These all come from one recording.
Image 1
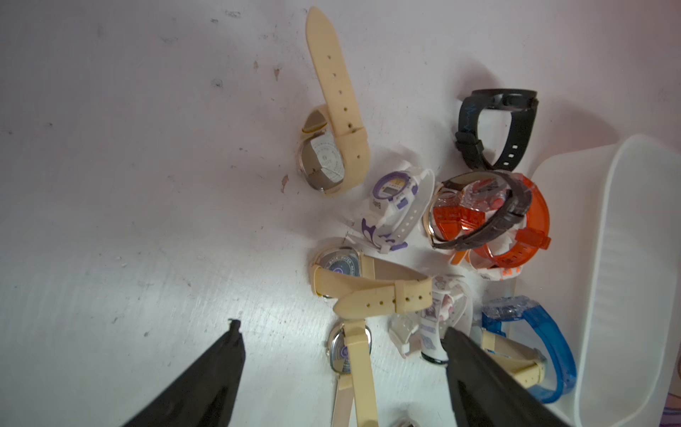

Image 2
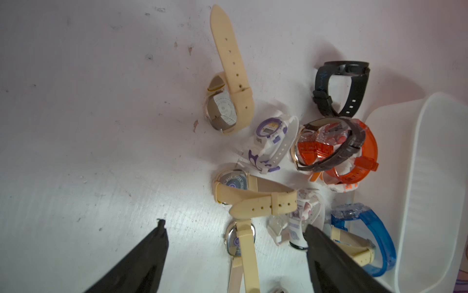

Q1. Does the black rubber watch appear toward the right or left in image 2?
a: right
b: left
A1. a

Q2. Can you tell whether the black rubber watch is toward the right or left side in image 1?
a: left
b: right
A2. b

